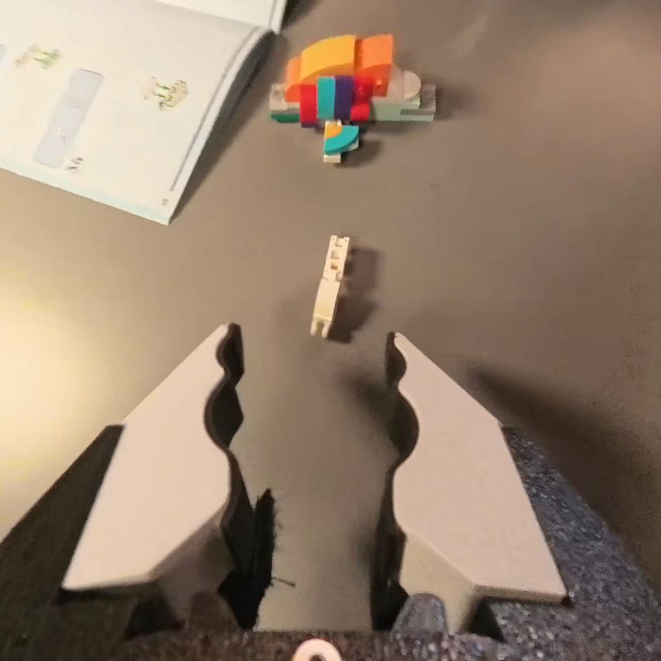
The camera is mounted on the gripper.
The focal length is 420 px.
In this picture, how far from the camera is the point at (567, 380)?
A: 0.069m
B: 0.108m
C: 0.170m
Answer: C
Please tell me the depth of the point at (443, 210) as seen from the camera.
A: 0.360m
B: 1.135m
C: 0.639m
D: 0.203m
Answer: D
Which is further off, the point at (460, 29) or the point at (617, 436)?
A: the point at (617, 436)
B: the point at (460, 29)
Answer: B
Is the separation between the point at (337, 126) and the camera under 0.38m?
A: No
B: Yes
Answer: B
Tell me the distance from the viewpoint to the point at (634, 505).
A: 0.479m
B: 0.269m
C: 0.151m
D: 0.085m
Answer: C
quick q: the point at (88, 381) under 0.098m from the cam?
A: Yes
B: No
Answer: B
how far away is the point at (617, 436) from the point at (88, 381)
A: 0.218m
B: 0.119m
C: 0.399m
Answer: A
